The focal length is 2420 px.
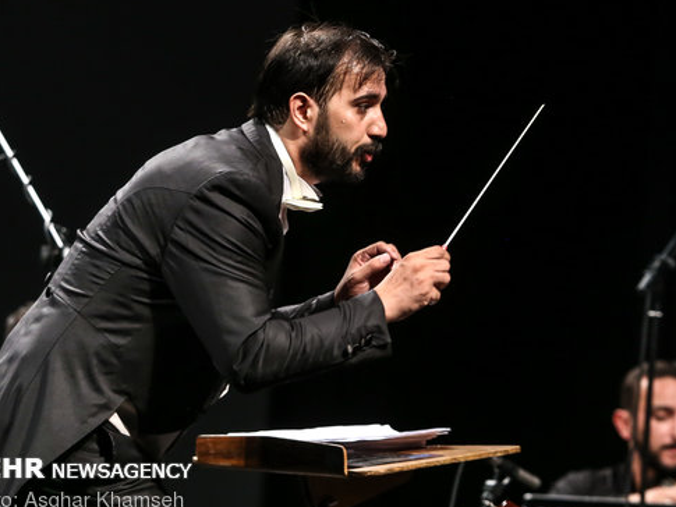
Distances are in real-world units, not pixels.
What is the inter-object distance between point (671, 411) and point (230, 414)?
1640mm

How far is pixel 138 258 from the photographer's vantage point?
4152 mm

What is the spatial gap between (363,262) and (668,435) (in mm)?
4257

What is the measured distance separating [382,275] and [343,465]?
4.90 ft

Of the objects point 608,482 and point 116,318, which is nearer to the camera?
point 116,318

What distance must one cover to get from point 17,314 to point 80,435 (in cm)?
395

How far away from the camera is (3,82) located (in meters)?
9.23

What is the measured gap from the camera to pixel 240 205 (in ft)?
13.5

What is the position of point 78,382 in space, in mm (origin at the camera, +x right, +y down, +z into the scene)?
(-435, 216, 4072)

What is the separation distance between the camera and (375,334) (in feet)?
13.4

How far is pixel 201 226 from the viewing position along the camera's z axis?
158 inches

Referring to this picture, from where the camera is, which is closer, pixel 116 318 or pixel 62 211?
pixel 116 318

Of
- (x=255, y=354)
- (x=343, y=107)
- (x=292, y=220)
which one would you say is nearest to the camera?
(x=255, y=354)

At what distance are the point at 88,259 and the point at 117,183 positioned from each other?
4.62m

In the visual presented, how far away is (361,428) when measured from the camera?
4063mm

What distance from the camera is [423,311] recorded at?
8162 millimetres

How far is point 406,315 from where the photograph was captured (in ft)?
13.7

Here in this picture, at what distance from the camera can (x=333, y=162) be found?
461cm

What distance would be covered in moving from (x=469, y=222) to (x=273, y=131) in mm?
3084

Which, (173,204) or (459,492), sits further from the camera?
(459,492)

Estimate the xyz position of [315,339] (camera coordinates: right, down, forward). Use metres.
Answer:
(-0.04, 0.14, 3.99)

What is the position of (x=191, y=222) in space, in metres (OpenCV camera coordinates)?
(-0.24, -0.05, 4.03)

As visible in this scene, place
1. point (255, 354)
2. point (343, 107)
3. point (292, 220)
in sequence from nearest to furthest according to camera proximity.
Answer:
point (255, 354)
point (343, 107)
point (292, 220)
